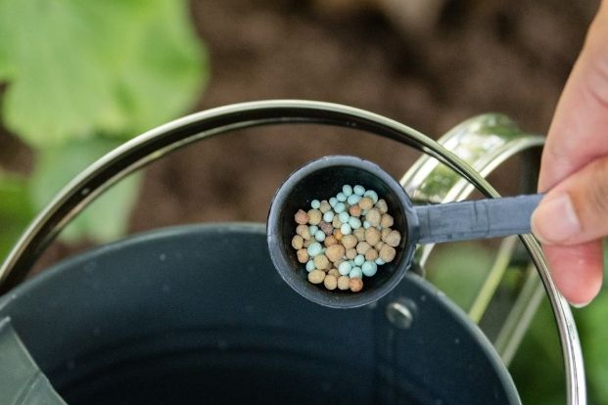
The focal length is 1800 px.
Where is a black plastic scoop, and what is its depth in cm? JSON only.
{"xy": [401, 215], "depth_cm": 54.8}
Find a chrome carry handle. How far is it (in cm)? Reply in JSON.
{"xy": [389, 129], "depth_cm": 57.1}
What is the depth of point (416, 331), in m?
0.609
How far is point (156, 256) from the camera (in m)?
0.614
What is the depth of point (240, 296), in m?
0.631
